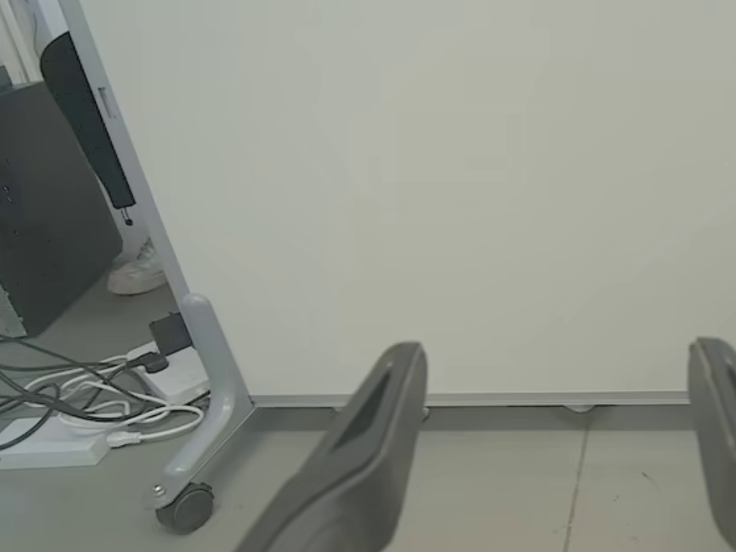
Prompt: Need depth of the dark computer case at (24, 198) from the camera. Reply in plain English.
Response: The dark computer case at (24, 198) is at a depth of 59.8 in.

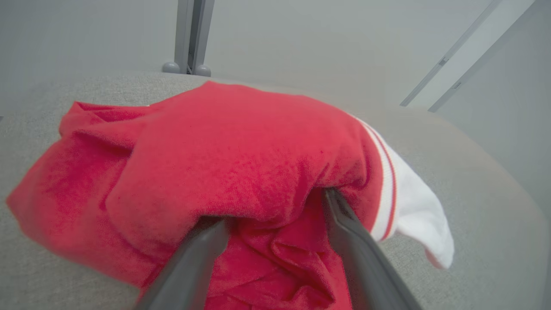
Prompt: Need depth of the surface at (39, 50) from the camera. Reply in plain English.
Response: The surface at (39, 50) is at a depth of 14.7 in.

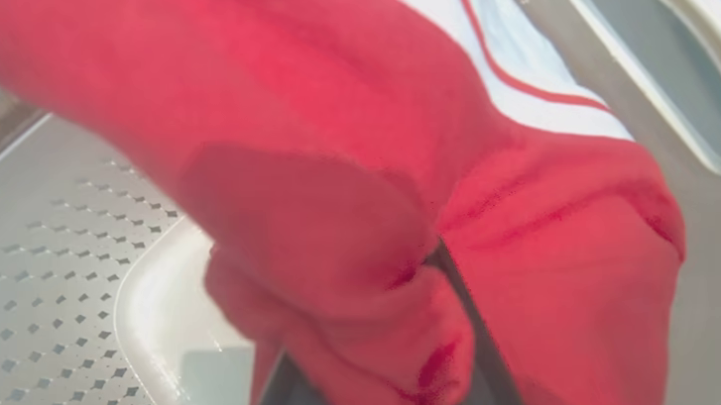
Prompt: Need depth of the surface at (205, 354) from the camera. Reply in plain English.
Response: The surface at (205, 354) is at a depth of 11.2 in.

